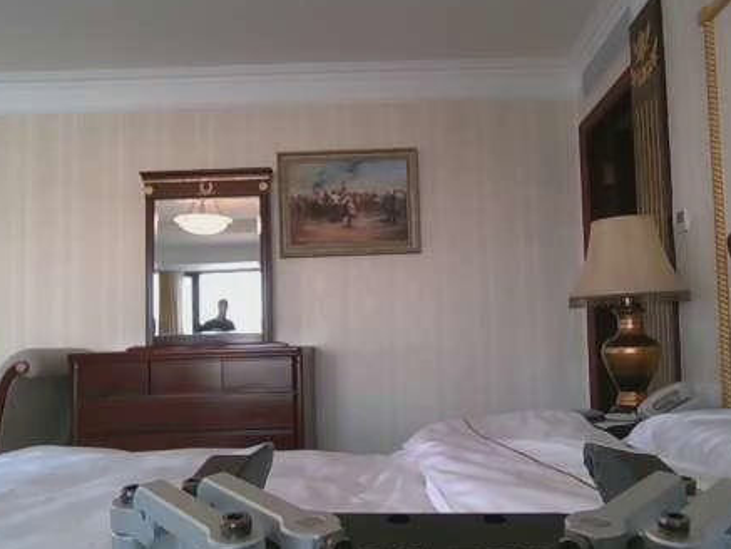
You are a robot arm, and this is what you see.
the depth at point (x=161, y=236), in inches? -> Estimated at 146 inches.
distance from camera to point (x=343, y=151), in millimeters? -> 3755 millimeters or so.
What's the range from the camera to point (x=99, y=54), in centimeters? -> The camera is 359 centimeters from point (x=99, y=54).
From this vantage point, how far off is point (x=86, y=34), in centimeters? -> It's 336 centimeters away.
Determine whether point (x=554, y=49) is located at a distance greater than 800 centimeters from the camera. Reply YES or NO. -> NO
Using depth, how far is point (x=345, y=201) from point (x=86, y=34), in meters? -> Roughly 1.53 meters.
